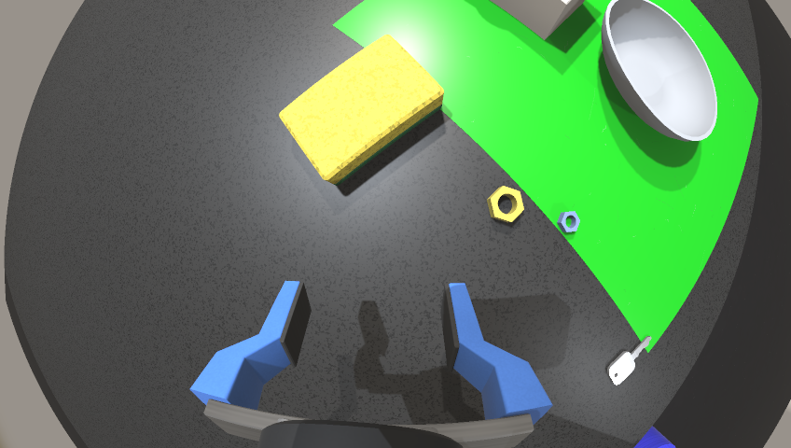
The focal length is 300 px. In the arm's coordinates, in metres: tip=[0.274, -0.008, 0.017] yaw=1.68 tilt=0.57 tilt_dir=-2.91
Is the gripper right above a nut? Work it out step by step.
Nut: pixel (514, 201)
Where the gripper would land: (390, 274)
Offset right in the picture: about 0.076 m
Offset up in the picture: about 0.045 m
Picture right, in the arm's axes = (cos(yaw), sin(yaw)) = (cos(1.68), sin(1.68)) = (-0.109, 0.994)
Picture up, in the arm's axes = (-sin(yaw), cos(yaw)) = (-0.994, -0.109)
Move = offset right * picture right + offset up * picture up = 0.076 * (-0.109, 0.994) + 0.045 * (-0.994, -0.109) = (-0.053, 0.071) m
New position = tip + move = (0.274, -0.008) + (-0.053, 0.071) = (0.221, 0.063) m
Distance to move = sqrt((-0.053)^2 + 0.071^2) = 0.089 m
Lined up (within 0.02 m)? 0.089 >= 0.02, so no
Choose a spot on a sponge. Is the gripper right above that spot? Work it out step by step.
Sponge: pixel (362, 108)
Where the gripper would land: (390, 274)
Offset right in the picture: about -0.014 m
Offset up in the picture: about 0.096 m
Picture right, in the arm's axes = (cos(yaw), sin(yaw)) = (cos(1.68), sin(1.68)) = (-0.109, 0.994)
Picture up, in the arm's axes = (-sin(yaw), cos(yaw)) = (-0.994, -0.109)
Move = offset right * picture right + offset up * picture up = -0.014 * (-0.109, 0.994) + 0.096 * (-0.994, -0.109) = (-0.094, -0.024) m
New position = tip + move = (0.274, -0.008) + (-0.094, -0.024) = (0.180, -0.032) m
Distance to move = sqrt((-0.094)^2 + (-0.024)^2) = 0.097 m
Lined up (within 0.02 m)? 0.097 >= 0.02, so no
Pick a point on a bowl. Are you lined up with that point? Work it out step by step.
Bowl: pixel (659, 69)
Where the gripper would land: (390, 274)
Offset right in the picture: about 0.232 m
Offset up in the picture: about 0.165 m
Picture right, in the arm's axes = (cos(yaw), sin(yaw)) = (cos(1.68), sin(1.68)) = (-0.109, 0.994)
Picture up, in the arm's axes = (-sin(yaw), cos(yaw)) = (-0.994, -0.109)
Move = offset right * picture right + offset up * picture up = 0.232 * (-0.109, 0.994) + 0.165 * (-0.994, -0.109) = (-0.189, 0.213) m
New position = tip + move = (0.274, -0.008) + (-0.189, 0.213) = (0.085, 0.205) m
Distance to move = sqrt((-0.189)^2 + 0.213^2) = 0.285 m
Lined up (within 0.02 m)? 0.285 >= 0.02, so no
